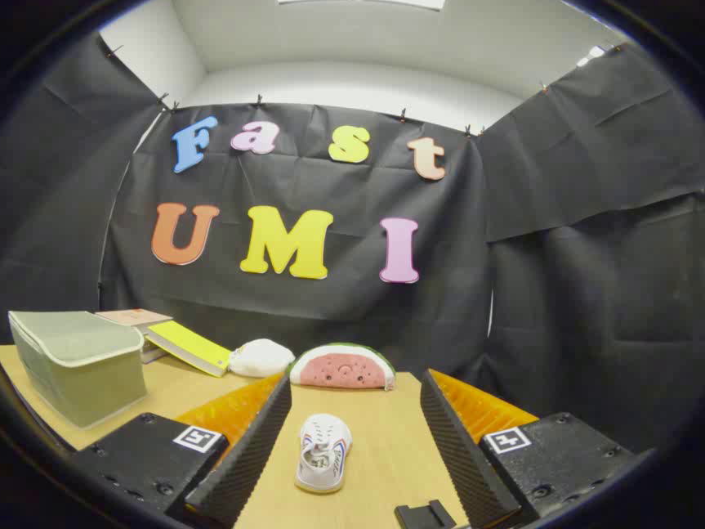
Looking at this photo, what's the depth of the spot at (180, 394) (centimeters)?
42.2

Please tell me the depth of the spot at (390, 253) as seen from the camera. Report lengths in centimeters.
106.8

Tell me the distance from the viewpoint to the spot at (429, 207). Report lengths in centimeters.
111.3

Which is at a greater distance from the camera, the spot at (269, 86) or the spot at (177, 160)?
spot at (269, 86)

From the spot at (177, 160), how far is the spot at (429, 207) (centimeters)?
127.7

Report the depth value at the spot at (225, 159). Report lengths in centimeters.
105.4

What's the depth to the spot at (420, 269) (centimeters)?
108.6

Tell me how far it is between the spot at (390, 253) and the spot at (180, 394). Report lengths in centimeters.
92.5

